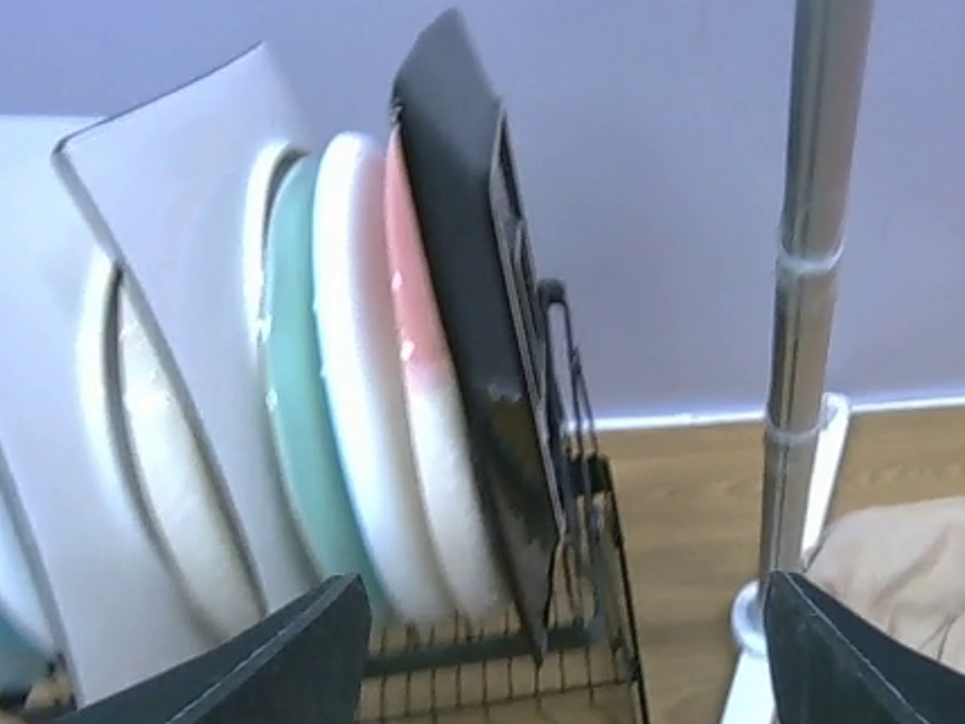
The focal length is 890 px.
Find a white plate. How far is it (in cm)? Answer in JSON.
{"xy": [357, 337], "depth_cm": 28.0}
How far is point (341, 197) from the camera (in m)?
0.29
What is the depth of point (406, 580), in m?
0.32
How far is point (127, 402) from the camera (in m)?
0.28
